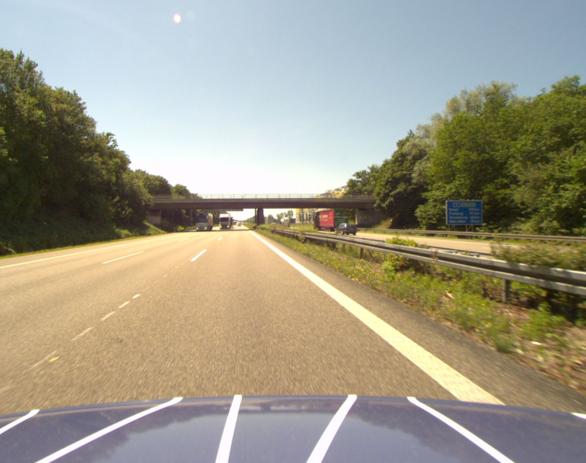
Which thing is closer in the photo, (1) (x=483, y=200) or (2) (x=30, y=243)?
(2) (x=30, y=243)

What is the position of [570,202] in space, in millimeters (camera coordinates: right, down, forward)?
(21044, -2297, 30429)

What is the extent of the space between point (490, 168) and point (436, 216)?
8.55 meters

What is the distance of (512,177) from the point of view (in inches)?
1662

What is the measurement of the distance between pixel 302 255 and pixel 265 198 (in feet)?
184

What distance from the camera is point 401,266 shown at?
11.1 meters

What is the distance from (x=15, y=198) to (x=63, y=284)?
21364 mm

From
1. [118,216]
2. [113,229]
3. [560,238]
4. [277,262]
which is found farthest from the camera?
[118,216]

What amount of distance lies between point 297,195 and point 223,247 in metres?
54.2

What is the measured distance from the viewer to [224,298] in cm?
740

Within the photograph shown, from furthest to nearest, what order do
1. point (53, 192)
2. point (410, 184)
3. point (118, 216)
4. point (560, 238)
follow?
1. point (410, 184)
2. point (118, 216)
3. point (53, 192)
4. point (560, 238)

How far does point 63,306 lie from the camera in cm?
646

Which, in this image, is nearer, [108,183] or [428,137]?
[108,183]

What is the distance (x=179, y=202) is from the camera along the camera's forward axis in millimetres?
69031

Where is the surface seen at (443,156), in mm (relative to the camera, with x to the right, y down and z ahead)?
(19998, -10300, 50631)

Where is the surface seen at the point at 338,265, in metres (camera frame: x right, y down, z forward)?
(1.48, 1.22, 12.75)

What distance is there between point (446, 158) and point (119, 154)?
4845 cm

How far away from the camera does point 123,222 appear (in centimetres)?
4659

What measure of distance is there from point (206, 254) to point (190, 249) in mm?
4134

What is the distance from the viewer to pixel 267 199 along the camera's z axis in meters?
71.3

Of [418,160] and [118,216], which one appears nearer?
[118,216]

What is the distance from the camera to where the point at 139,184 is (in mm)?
50857

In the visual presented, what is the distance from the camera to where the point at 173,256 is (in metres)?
16.5
